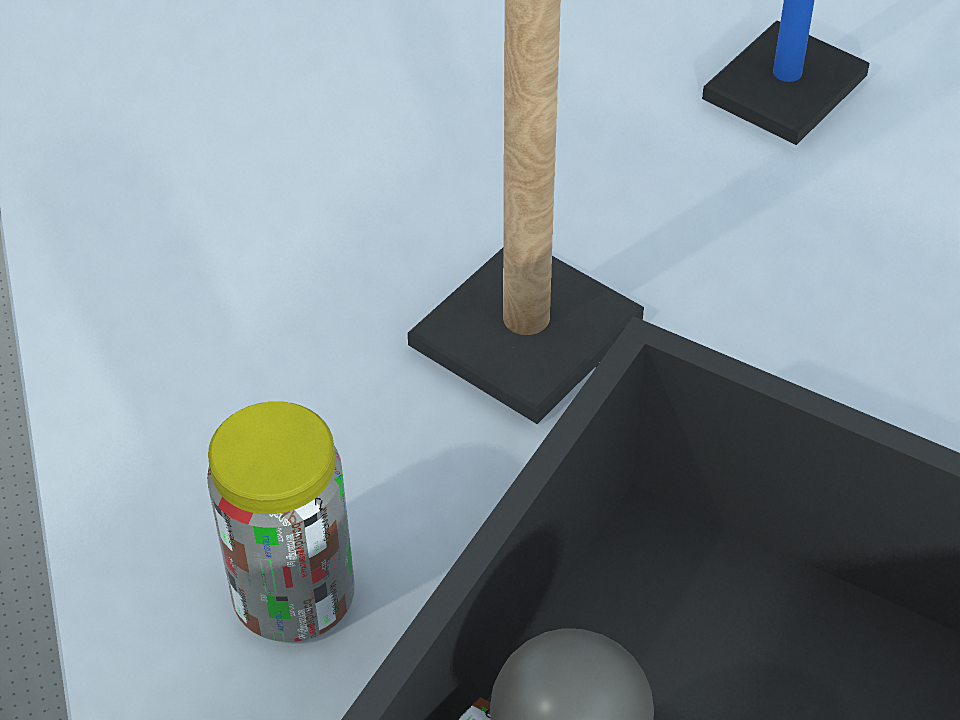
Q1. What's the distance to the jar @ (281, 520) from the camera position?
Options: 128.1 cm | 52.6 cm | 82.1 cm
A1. 82.1 cm

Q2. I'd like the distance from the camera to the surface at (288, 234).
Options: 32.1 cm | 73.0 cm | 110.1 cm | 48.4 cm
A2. 110.1 cm

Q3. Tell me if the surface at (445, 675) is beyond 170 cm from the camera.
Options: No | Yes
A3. No

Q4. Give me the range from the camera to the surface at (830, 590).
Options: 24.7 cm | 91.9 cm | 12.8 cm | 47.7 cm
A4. 91.9 cm

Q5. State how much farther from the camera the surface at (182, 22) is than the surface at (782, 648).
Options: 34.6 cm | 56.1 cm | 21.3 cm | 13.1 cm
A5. 34.6 cm

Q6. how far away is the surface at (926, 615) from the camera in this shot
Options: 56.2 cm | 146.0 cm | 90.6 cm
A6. 90.6 cm

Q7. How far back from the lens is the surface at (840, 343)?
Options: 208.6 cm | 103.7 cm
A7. 103.7 cm

